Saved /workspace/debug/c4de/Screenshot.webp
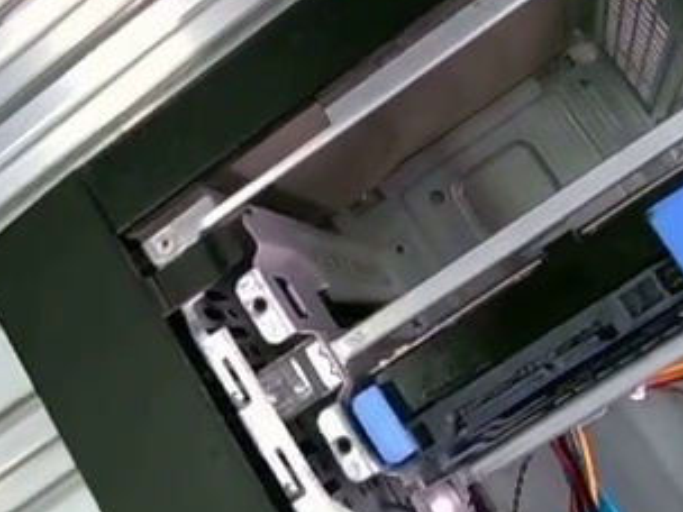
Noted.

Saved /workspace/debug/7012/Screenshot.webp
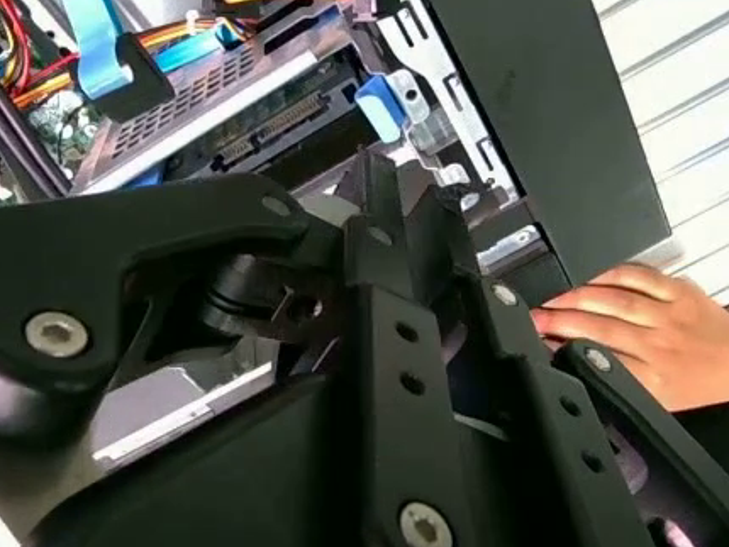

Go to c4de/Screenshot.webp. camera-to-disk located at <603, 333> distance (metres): 0.187
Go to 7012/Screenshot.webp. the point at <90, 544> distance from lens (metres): 0.056
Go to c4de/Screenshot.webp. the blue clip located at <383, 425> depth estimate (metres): 0.187
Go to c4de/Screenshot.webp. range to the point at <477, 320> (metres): 0.191
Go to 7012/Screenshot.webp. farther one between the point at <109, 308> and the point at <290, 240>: point at <290, 240>
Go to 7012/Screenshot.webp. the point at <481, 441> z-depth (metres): 0.092
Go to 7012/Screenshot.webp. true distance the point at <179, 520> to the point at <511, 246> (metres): 0.167
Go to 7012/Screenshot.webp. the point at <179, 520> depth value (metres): 0.061
